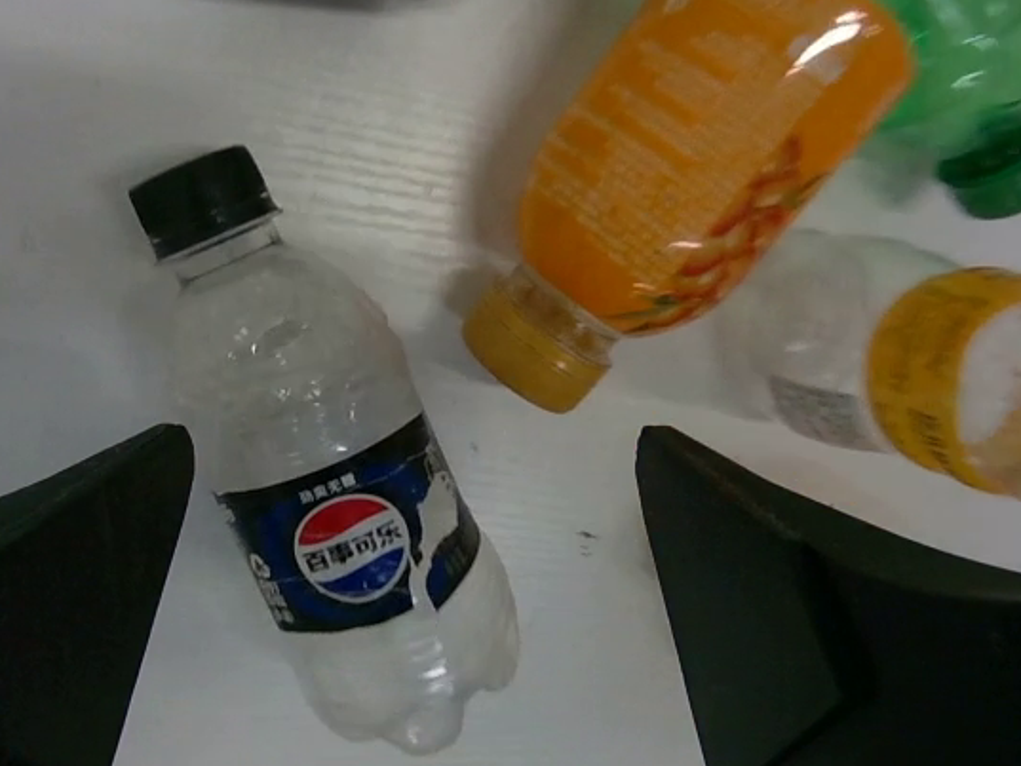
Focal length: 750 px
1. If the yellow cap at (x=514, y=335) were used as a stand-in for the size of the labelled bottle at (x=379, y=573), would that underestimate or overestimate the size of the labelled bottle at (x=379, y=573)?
underestimate
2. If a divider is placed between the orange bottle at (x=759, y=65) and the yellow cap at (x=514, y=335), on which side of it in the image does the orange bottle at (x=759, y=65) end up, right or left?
right
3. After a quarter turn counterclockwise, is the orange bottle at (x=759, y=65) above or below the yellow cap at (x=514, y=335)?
above
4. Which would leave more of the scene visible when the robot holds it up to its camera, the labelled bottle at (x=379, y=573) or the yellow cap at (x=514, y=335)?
the yellow cap
